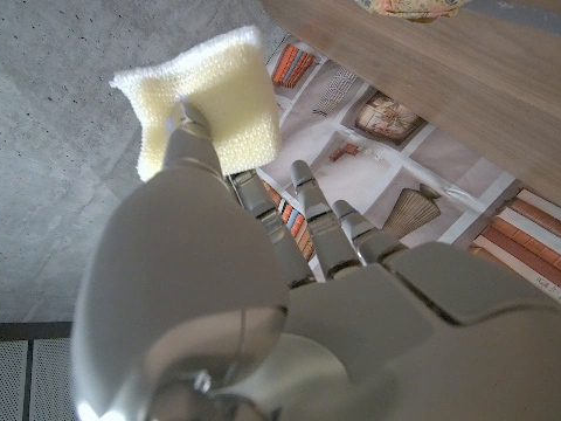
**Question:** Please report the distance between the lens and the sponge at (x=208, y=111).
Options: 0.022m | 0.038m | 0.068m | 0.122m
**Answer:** 0.122m

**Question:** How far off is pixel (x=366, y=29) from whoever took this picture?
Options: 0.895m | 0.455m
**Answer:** 0.455m

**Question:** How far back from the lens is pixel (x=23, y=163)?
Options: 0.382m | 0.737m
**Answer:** 0.737m

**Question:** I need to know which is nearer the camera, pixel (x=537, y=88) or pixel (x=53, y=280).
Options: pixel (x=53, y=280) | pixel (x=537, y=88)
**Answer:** pixel (x=537, y=88)

